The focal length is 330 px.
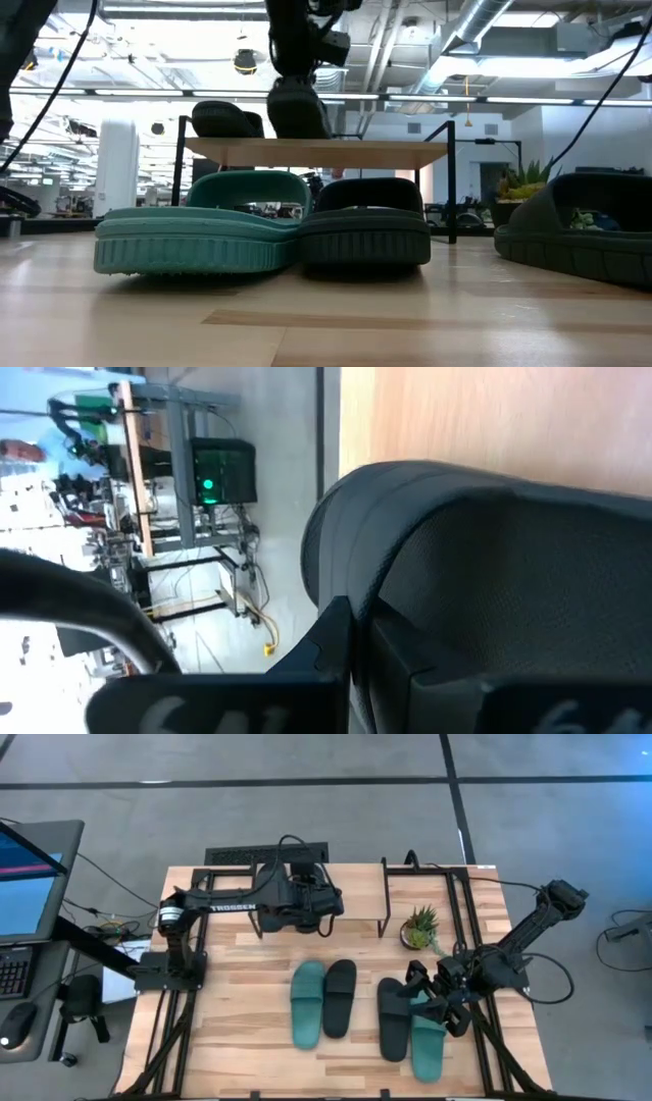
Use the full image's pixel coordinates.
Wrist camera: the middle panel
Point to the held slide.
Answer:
(489, 561)

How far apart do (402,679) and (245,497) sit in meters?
2.576

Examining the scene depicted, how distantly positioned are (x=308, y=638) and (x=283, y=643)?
2.541 meters

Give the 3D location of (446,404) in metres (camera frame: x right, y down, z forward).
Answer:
(0.056, -0.071, 0.156)

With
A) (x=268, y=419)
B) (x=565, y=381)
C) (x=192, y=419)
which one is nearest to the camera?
(x=565, y=381)

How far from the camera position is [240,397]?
253.9cm

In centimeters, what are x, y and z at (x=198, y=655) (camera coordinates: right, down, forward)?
(-164.9, 130.8, 419.8)

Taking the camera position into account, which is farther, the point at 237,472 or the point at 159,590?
the point at 159,590

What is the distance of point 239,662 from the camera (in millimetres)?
3281

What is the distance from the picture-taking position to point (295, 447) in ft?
6.596

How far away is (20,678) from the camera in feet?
12.554

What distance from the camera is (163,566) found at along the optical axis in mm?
2721

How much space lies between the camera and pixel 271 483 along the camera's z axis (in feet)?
7.595

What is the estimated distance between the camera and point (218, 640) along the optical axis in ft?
12.245

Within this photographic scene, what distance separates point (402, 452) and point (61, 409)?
3010 millimetres

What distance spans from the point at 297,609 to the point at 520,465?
7.183ft

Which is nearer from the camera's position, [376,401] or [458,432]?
[458,432]

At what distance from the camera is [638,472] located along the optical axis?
0.106m
